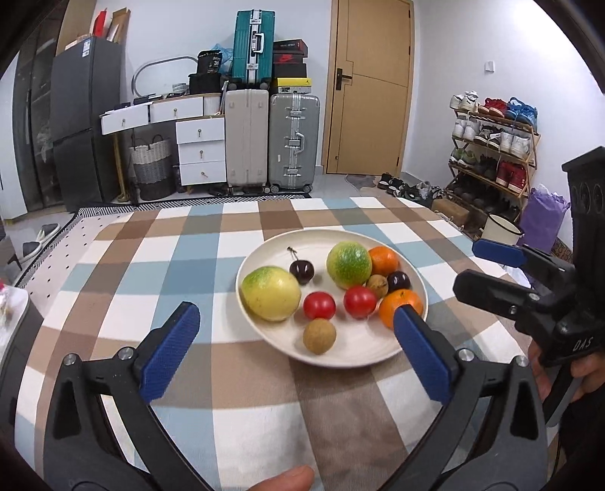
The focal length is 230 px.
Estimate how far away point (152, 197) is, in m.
1.511
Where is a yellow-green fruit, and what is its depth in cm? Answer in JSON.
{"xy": [270, 292], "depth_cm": 18.4}
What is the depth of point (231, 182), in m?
1.608
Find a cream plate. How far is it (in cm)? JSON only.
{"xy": [340, 358], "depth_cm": 17.2}
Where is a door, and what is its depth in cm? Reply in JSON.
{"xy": [368, 87], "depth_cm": 181.8}
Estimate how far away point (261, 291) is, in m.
0.184
